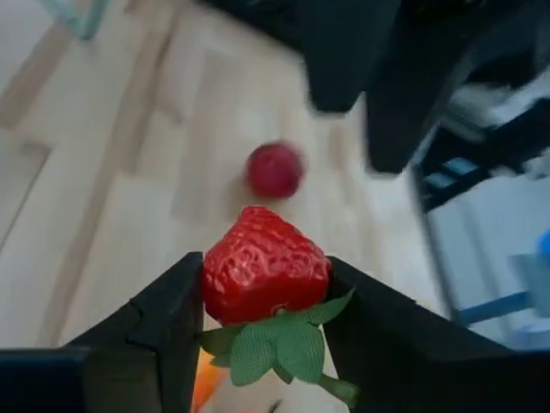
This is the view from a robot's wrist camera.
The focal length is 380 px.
### For the red strawberry at pixel (265, 272) and the red cherry at pixel (273, 165) to be equally far from the camera by moving only the red cherry at pixel (273, 165), should the red cherry at pixel (273, 165) go away from the camera or toward the camera?
toward the camera

### In OpenGL-style texture coordinates with v = 0 at the bottom of the image, which has the greater v, the red strawberry at pixel (265, 272) or the red cherry at pixel (273, 165)?
the red cherry

